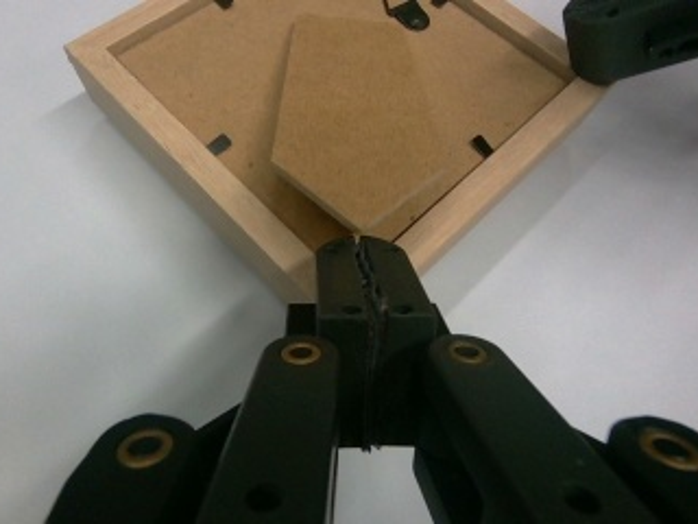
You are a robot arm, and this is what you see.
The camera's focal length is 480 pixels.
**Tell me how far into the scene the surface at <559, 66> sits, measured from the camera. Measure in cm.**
About 15.3 cm.

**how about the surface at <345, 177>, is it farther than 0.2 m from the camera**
no

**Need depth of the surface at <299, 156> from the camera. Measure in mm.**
The camera is 119 mm from the surface at <299, 156>.

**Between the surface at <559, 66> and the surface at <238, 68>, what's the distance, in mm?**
I'd say 100 mm.

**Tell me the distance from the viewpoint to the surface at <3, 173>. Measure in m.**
Depth: 0.150 m.

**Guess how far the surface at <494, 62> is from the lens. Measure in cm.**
The depth is 15.5 cm.

